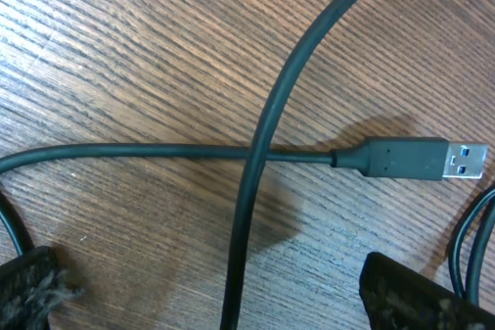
Check whether the USB plug at pixel (430, 159) measures more than 3 cm from side to side. Answer yes or no.

No

Give me the depth of the USB plug at pixel (430, 159).

10.6 cm

What is the true length of the USB plug at pixel (430, 159), not its size in pixels?

5.0 cm

